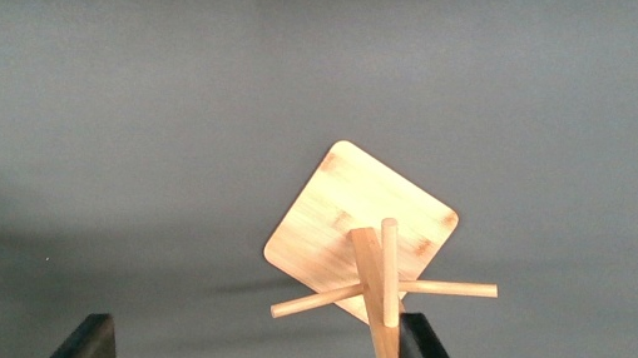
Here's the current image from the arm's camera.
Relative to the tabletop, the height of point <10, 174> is 0.000 metres.
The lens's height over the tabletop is 0.534 metres.
